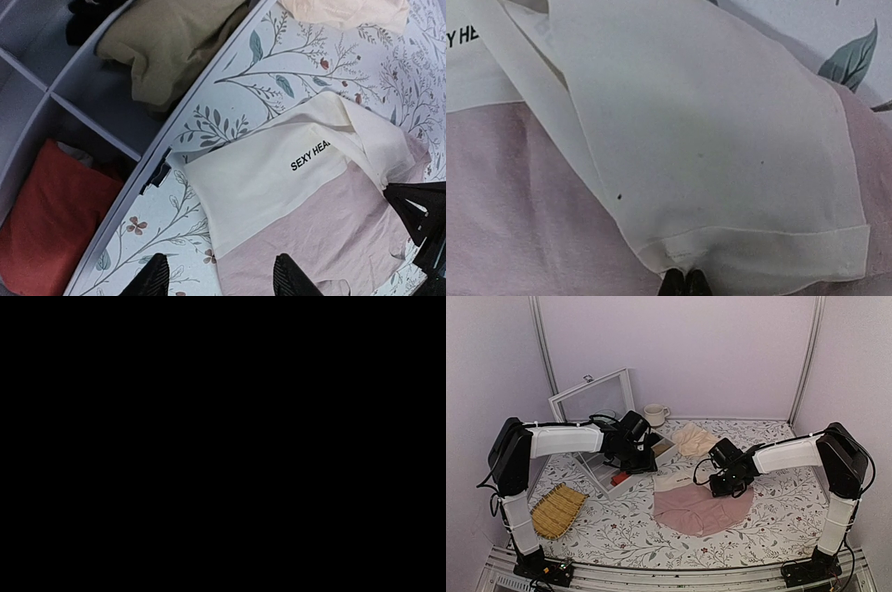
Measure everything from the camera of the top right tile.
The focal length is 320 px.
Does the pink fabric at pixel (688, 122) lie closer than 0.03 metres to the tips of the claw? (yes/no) No.
